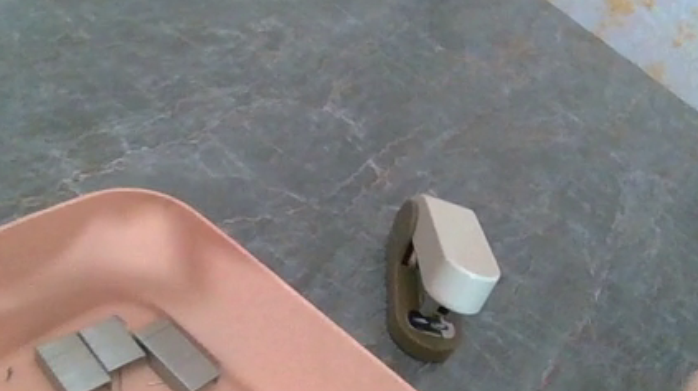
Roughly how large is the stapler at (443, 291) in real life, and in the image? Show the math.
Real span ≈ 6.1 cm
Opposite edges: (443, 200), (443, 360)
Apparent span = 360 - 200 = 160 px
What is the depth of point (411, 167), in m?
0.33
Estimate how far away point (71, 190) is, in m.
0.24
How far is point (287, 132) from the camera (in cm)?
31.0
